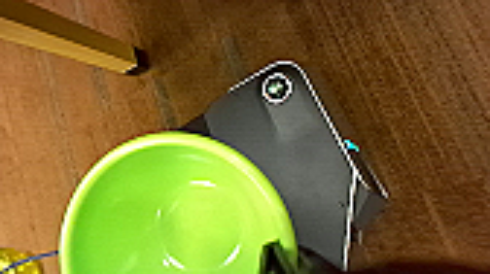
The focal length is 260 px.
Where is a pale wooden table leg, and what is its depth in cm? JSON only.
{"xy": [33, 27], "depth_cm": 64.0}
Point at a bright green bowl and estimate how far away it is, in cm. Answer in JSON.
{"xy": [176, 211], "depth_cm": 16.2}
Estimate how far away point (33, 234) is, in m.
1.362
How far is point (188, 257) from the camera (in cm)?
15.7
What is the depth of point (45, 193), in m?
1.314
